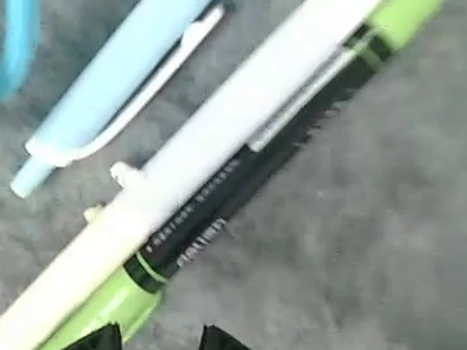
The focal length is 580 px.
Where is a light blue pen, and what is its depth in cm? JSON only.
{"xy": [134, 67], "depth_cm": 12.4}
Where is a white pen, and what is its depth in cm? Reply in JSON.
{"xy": [184, 170], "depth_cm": 12.8}
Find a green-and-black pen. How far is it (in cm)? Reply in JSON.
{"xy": [300, 104], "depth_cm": 12.4}
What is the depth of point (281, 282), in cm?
14.7
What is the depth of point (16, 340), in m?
0.14
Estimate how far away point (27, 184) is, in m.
0.14
